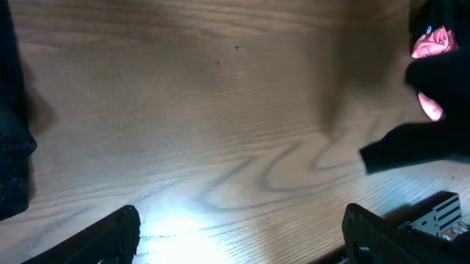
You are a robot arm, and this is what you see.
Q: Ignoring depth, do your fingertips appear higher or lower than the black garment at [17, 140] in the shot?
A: Lower
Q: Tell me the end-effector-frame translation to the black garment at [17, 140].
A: 7.3 inches left, 0.9 inches down, 4.2 inches forward
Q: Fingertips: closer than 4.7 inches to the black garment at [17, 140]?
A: No
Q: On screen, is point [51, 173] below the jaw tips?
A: No
